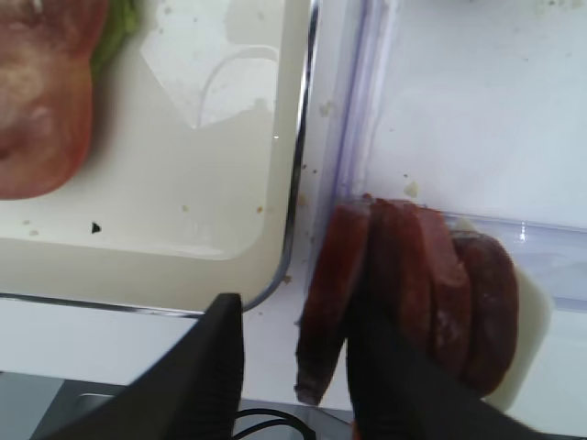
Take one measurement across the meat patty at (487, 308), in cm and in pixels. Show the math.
True span ≈ 4.2 cm
Opposite edges: (483, 235), (493, 389)
Span in pixels = √((493 − 483)² + (389 − 235)²) = 154 px
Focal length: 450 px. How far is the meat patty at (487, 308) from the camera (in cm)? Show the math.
Distance from the camera = focal length × true span / span in pixels = 450 × 4.2 / 154 = 12.3 cm
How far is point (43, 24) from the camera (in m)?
0.121
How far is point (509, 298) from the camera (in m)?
0.117
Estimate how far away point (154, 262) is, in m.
0.175
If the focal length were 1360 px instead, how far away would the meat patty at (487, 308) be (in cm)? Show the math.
Distance from the camera = focal length × true span / span in pixels = 1360 × 4.2 / 154 = 37.1 cm
